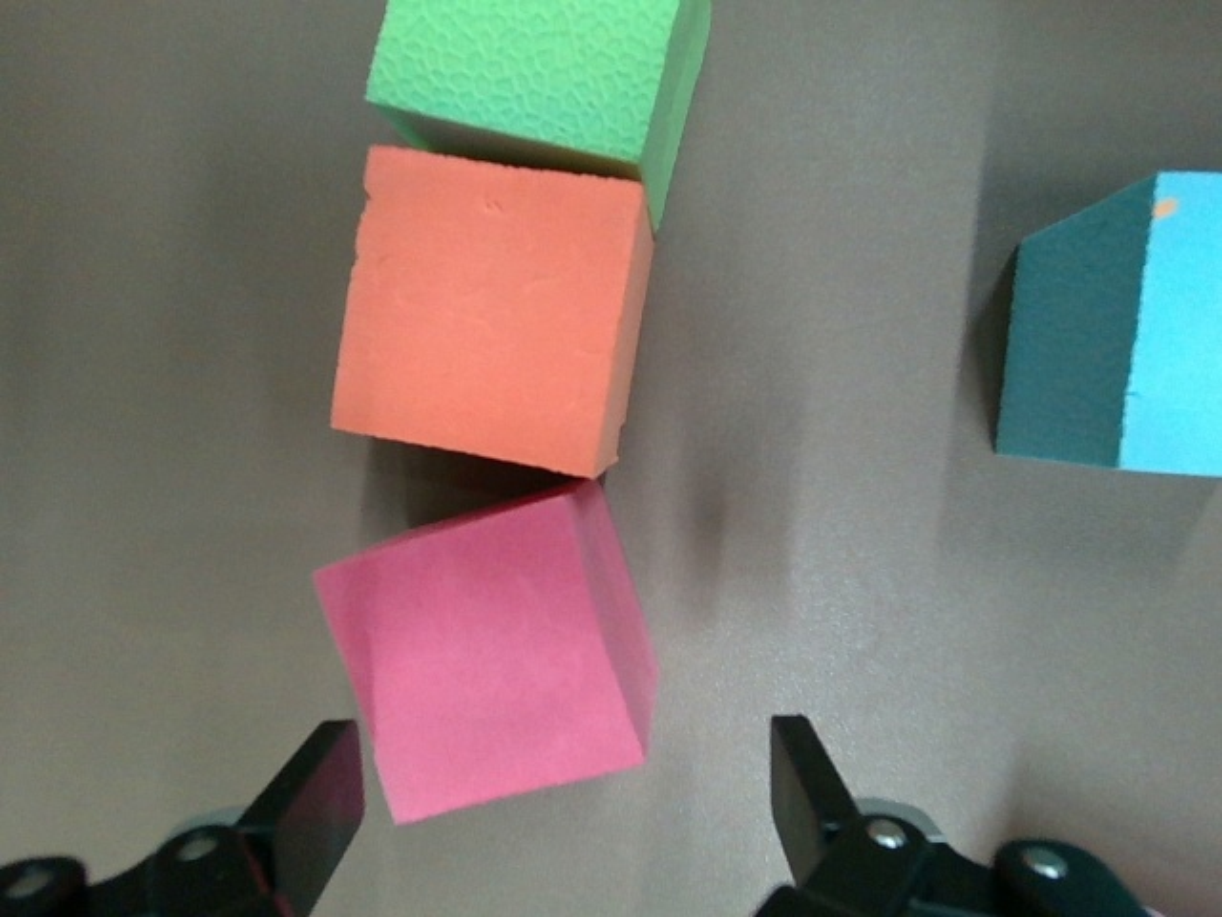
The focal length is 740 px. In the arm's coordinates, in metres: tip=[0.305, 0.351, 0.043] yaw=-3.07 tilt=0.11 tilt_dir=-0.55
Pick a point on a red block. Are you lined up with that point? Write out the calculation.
Red block: pixel (489, 650)
Where the gripper would land: (566, 730)
Offset right in the picture: about -0.013 m
Offset up in the picture: about 0.022 m
Picture right, in the arm's axes = (cos(yaw), sin(yaw)) = (cos(-3.07), sin(-3.07)) = (-0.997, -0.072)
Picture up, in the arm's axes = (-sin(yaw), cos(yaw)) = (0.072, -0.997)
Move = offset right * picture right + offset up * picture up = -0.013 * (-0.997, -0.072) + 0.022 * (0.072, -0.997) = (0.015, -0.021) m
New position = tip + move = (0.305, 0.351) + (0.015, -0.021) = (0.320, 0.330) m
Length of the move = sqrt(0.015^2 + (-0.021)^2) = 0.026 m
Lined up (within 0.02 m)? 0.026 >= 0.02, so no
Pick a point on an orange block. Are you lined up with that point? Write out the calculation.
Orange block: pixel (489, 337)
Where the gripper would land: (566, 730)
Offset right in the picture: about -0.013 m
Offset up in the picture: about 0.086 m
Picture right, in the arm's axes = (cos(yaw), sin(yaw)) = (cos(-3.07), sin(-3.07)) = (-0.997, -0.072)
Picture up, in the arm's axes = (-sin(yaw), cos(yaw)) = (0.072, -0.997)
Move = offset right * picture right + offset up * picture up = -0.013 * (-0.997, -0.072) + 0.086 * (0.072, -0.997) = (0.019, -0.085) m
New position = tip + move = (0.305, 0.351) + (0.019, -0.085) = (0.324, 0.266) m
Length of the move = sqrt(0.019^2 + (-0.085)^2) = 0.087 m
Lined up (within 0.02 m)? 0.087 >= 0.02, so no
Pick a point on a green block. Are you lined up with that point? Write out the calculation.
Green block: pixel (535, 77)
Where the gripper would land: (566, 730)
Offset right in the picture: about -0.003 m
Offset up in the picture: about 0.139 m
Picture right, in the arm's axes = (cos(yaw), sin(yaw)) = (cos(-3.07), sin(-3.07)) = (-0.997, -0.072)
Picture up, in the arm's axes = (-sin(yaw), cos(yaw)) = (0.072, -0.997)
Move = offset right * picture right + offset up * picture up = -0.003 * (-0.997, -0.072) + 0.139 * (0.072, -0.997) = (0.013, -0.138) m
New position = tip + move = (0.305, 0.351) + (0.013, -0.138) = (0.318, 0.213) m
Length of the move = sqrt(0.013^2 + (-0.138)^2) = 0.139 m
Lined up (within 0.02 m)? 0.139 >= 0.02, so no
